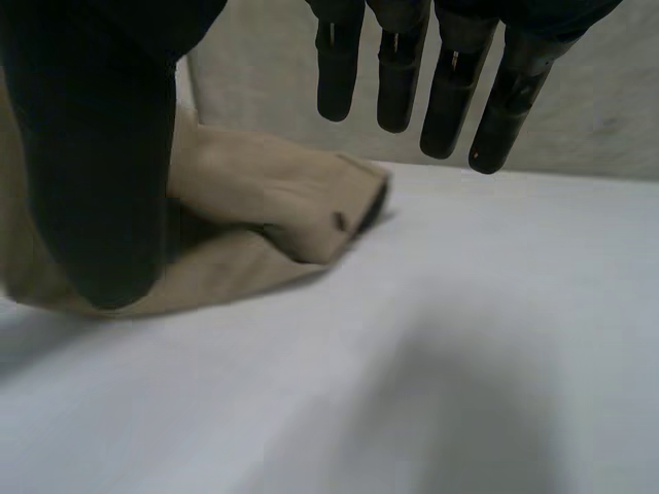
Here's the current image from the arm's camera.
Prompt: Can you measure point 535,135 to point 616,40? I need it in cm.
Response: 14.3 cm

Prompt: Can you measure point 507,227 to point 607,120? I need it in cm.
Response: 28.2 cm

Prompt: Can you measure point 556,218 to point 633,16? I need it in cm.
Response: 29.3 cm

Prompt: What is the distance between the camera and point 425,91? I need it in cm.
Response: 65.1 cm

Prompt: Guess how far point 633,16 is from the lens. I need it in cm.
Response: 49.7 cm

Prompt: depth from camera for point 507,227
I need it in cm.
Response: 41.7 cm

